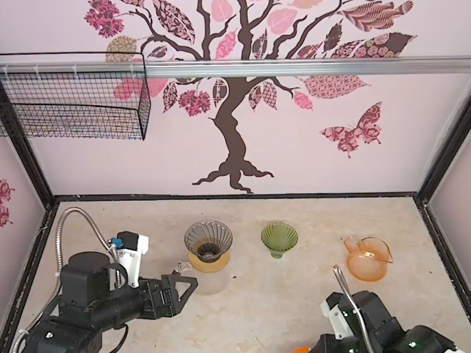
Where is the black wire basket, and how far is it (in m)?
(108, 96), 0.962 m
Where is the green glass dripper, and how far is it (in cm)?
(279, 236), 107.5 cm
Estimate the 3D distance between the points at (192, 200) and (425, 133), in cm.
71.0
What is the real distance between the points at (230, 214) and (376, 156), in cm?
47.0
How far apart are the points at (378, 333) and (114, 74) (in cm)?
78.9
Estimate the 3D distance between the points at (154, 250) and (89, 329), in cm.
55.6
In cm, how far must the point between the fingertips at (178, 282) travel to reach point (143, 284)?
10.9
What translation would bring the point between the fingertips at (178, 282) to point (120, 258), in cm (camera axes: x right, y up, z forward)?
-8.4, 4.9, -8.6
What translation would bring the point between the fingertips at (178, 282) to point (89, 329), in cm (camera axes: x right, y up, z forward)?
-10.4, -4.4, -17.9
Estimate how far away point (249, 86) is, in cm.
101.4
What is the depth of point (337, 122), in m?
1.09
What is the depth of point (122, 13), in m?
0.86
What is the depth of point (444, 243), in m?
1.19
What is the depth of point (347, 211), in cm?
121.1
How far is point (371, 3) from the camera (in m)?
0.85
